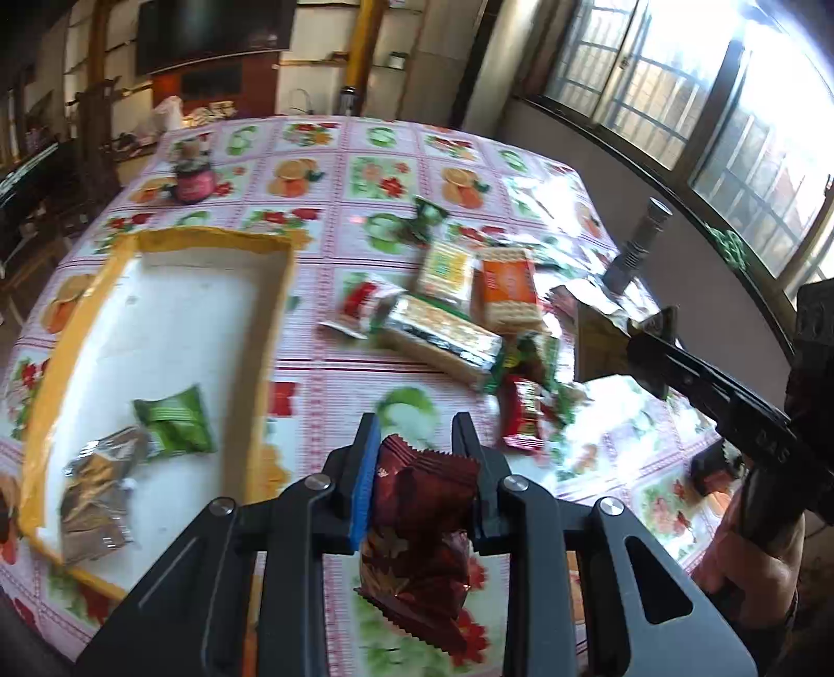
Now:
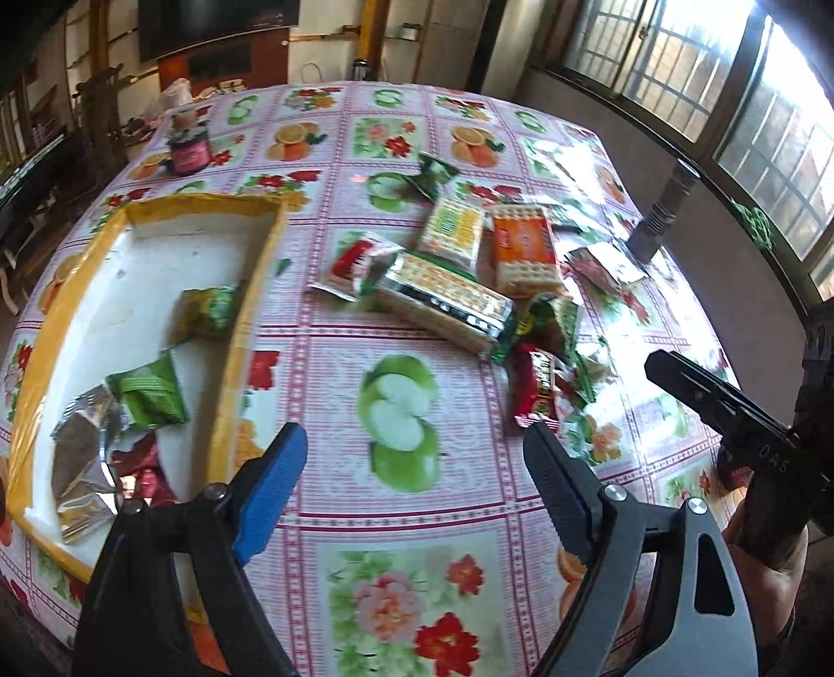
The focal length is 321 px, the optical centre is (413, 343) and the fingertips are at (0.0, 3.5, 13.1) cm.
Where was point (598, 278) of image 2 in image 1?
[575, 313]
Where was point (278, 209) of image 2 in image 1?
[289, 249]
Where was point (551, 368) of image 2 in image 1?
[534, 395]
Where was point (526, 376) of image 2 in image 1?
[514, 403]
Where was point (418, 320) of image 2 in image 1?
[420, 355]
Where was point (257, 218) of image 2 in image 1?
[266, 256]
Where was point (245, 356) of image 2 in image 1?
[266, 387]
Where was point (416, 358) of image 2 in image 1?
[419, 389]
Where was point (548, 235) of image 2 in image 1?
[530, 275]
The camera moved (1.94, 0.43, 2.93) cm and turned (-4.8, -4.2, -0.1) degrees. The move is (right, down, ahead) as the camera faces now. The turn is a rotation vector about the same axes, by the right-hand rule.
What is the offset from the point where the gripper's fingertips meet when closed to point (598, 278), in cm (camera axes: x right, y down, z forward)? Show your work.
Match in image 1: (575, 313)
Lens distortion: too large to triangulate
Depth ≈ 27.3 cm
Right of the camera ≈ 18.1 cm
Down from the camera ≈ -6.4 cm
Offset = (right, down, depth) − fingertips = (18.1, -6.4, 27.3) − (0.0, 3.5, 13.1) = (18.1, -9.9, 14.2) cm
Would the fingertips close on that exact spot? no
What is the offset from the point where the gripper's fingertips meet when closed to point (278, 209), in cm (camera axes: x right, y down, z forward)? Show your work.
Match in image 1: (289, 249)
Lens distortion: too large to triangulate
Depth ≈ 22.2 cm
Right of the camera ≈ -10.7 cm
Down from the camera ≈ -10.6 cm
Offset = (right, down, depth) − fingertips = (-10.7, -10.6, 22.2) − (0.0, 3.5, 13.1) = (-10.7, -14.1, 9.1) cm
Would the fingertips close on that exact spot? no
